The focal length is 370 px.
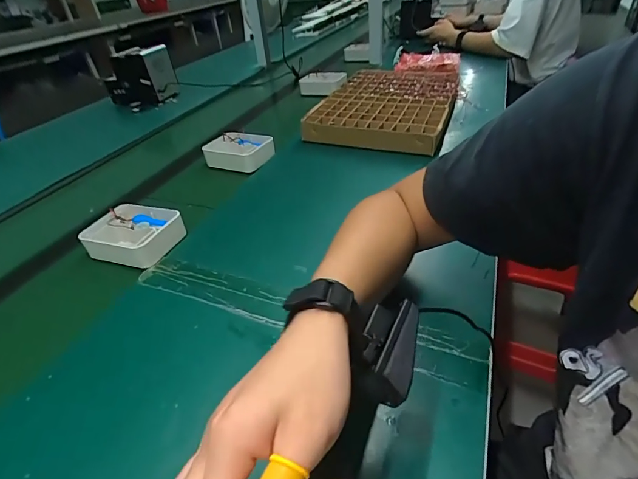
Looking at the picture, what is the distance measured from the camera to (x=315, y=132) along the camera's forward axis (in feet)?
2.60

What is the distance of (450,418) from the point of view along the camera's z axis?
337mm

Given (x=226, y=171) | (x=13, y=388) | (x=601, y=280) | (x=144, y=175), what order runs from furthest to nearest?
(x=144, y=175) → (x=226, y=171) → (x=13, y=388) → (x=601, y=280)

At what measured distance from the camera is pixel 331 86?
1.10 m

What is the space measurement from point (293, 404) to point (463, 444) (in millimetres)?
203

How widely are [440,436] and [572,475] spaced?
0.11 metres

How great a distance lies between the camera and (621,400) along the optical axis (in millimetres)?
289

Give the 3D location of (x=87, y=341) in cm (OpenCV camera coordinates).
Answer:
(-26.6, 11.7, 42.8)

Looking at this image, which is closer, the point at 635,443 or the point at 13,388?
the point at 635,443

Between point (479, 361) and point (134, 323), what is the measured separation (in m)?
0.39

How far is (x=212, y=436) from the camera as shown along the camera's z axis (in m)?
0.19

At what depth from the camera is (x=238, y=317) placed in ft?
1.46

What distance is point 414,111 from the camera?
0.81 meters

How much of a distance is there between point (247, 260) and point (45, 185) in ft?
3.37

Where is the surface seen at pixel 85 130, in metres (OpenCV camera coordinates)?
(-0.711, -0.330, 1.138)

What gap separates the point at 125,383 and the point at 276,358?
0.25 metres

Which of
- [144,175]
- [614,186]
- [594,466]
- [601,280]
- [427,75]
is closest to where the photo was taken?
[614,186]

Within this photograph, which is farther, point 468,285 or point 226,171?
point 226,171

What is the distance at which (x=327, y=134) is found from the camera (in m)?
0.78

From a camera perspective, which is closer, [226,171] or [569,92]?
[569,92]

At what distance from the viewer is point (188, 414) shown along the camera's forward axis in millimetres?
354

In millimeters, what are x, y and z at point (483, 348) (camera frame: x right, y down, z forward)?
(173, 114, 393)

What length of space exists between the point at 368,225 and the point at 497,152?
0.405 feet
